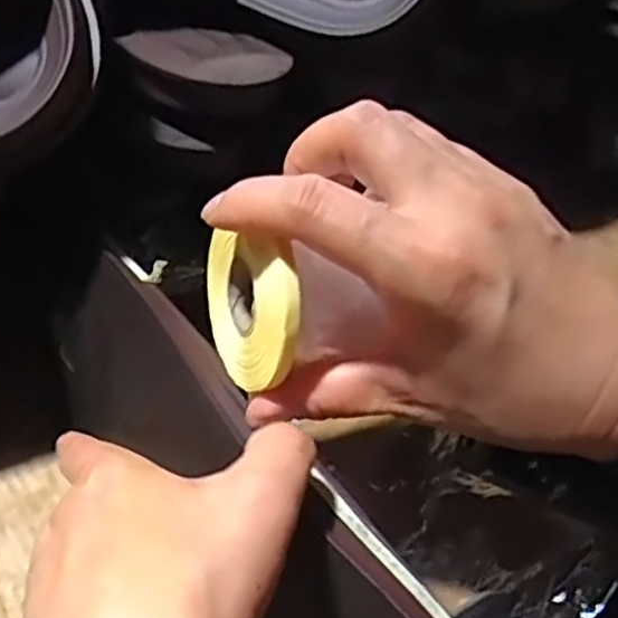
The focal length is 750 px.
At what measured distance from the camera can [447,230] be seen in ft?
0.741

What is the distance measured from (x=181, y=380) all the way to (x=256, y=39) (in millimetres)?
179

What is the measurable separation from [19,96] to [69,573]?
181 mm

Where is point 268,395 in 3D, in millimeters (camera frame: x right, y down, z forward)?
(-15, 31, 265)

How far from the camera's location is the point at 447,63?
49.3 centimetres

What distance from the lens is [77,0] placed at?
28.2 cm

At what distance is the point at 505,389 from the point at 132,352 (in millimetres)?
147

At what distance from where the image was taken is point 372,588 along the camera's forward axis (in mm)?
236

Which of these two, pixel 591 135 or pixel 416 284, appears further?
pixel 591 135

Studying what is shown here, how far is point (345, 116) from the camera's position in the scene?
244 mm

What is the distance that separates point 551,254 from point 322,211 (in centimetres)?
7.3

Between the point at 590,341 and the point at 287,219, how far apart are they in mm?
99

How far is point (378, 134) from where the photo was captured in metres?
0.241

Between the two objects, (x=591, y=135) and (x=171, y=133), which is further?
(x=591, y=135)

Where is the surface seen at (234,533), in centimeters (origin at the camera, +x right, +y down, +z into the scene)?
(-2.1, 6.3, 20.4)

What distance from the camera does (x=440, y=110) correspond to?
0.517 m

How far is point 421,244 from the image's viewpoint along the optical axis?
0.732 feet

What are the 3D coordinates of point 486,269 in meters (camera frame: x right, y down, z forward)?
(0.049, -0.010, 0.224)

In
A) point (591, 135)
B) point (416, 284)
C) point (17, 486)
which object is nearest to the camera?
point (416, 284)

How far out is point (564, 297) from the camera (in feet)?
0.791

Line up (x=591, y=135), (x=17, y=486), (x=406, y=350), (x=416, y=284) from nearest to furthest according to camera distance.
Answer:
(x=416, y=284) < (x=406, y=350) < (x=17, y=486) < (x=591, y=135)

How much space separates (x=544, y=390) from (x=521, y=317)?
0.084 feet

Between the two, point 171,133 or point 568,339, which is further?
point 171,133
